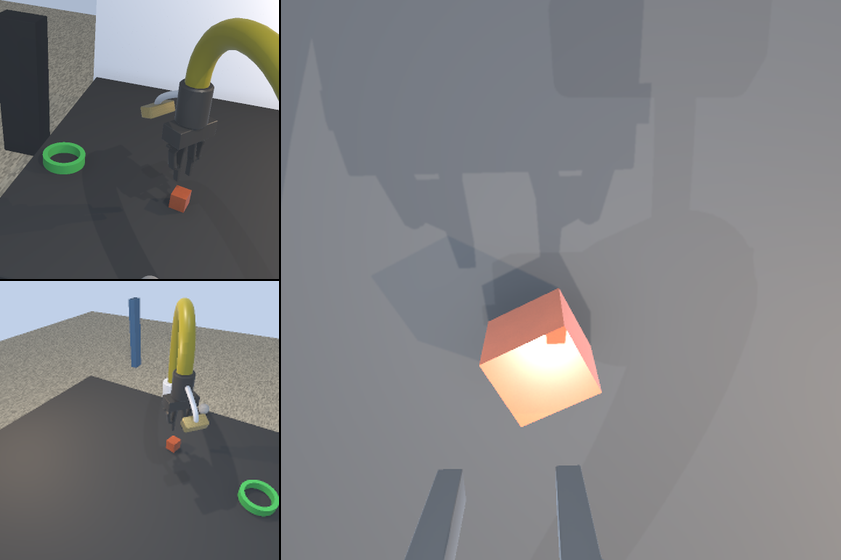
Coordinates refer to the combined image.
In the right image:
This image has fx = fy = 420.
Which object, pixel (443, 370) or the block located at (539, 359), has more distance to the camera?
pixel (443, 370)
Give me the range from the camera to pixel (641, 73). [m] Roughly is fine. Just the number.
0.16
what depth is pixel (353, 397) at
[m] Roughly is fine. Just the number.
0.21
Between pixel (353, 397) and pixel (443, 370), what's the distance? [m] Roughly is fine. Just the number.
0.05
